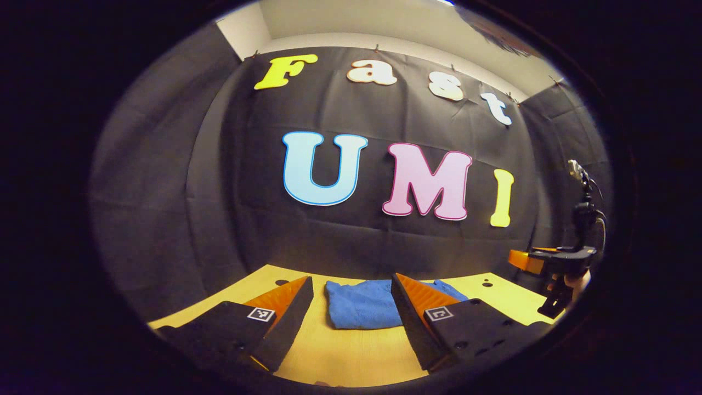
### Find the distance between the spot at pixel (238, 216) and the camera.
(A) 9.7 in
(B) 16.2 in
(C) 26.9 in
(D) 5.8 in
(C)

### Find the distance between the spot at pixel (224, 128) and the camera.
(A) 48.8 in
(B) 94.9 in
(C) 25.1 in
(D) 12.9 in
(C)

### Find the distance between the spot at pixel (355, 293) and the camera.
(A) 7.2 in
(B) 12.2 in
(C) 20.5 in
(C)

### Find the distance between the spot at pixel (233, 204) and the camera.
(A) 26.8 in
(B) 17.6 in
(A)

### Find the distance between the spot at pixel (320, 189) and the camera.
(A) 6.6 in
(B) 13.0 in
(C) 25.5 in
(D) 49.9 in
(C)

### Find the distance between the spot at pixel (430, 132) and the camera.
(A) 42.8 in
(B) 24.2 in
(B)

